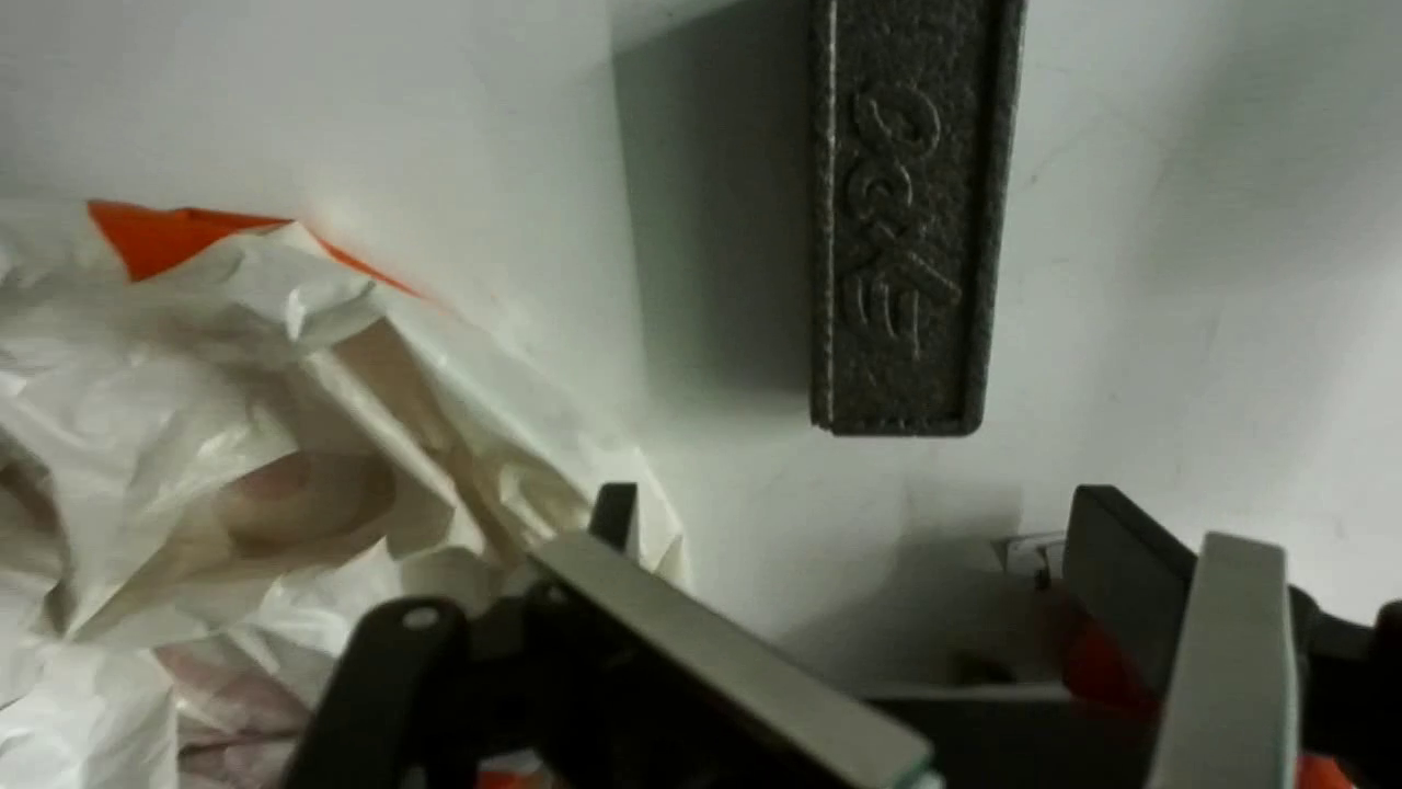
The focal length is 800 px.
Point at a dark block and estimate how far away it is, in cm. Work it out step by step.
Position in the image: (912, 56)
Endpoints: (816, 217), (1001, 218)
Size in pixels = sqrt((1001 - 816)^2 + (218 - 217)^2) = 185 px
Physical size: about 4.6 cm
Distance = focal length * physical size / size in pixels = 800 * 4.6 / 185 = 19.9 cm
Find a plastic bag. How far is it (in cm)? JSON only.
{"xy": [289, 456], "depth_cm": 27.3}
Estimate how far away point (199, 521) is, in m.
0.275
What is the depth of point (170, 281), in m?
0.238
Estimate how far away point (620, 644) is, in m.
0.097
